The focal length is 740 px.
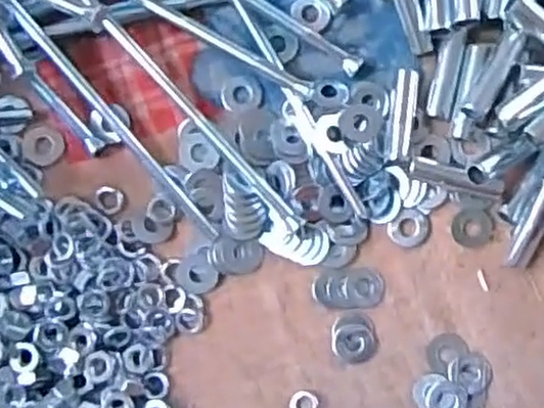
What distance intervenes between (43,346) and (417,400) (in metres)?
0.170

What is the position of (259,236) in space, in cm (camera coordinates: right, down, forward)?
(-0.6, 1.6, 34.9)

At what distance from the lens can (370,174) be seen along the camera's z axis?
0.343 meters

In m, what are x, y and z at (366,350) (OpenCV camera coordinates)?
(0.044, 0.068, 0.339)

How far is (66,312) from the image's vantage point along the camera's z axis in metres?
0.340

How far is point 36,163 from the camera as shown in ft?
1.159

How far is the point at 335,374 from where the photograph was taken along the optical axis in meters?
0.338

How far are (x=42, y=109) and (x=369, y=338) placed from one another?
184mm

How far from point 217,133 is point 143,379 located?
4.62 inches

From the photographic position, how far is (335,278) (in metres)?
0.344

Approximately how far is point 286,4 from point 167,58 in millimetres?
62

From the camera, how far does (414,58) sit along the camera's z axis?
1.143 ft

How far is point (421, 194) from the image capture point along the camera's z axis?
34.1 centimetres

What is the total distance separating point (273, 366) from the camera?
0.342 m

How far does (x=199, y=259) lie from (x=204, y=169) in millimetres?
42

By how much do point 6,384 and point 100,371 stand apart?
0.135ft

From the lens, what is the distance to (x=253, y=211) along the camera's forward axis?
1.147ft

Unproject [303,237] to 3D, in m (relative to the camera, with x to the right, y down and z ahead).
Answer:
(0.015, 0.016, 0.345)
